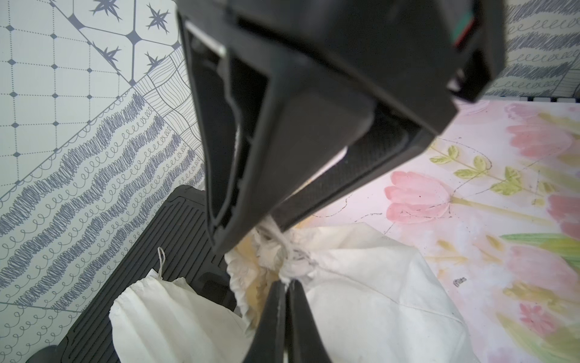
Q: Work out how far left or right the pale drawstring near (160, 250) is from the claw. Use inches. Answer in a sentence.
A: To line the gripper up with the pale drawstring near (160, 250), it needs to move 9.6 inches left.
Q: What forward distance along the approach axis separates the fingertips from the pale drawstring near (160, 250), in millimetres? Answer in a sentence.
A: In the gripper's forward direction, the gap from the tips to the pale drawstring near (160, 250) measures 230 millimetres.
